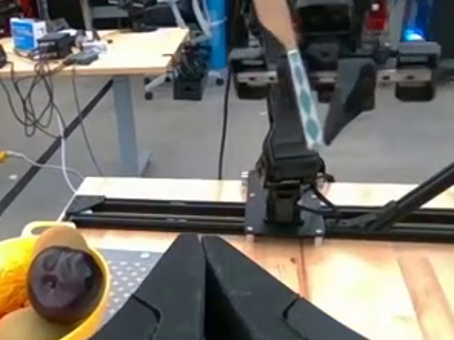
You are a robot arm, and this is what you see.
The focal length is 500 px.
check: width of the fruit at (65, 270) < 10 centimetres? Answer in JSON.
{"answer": true}
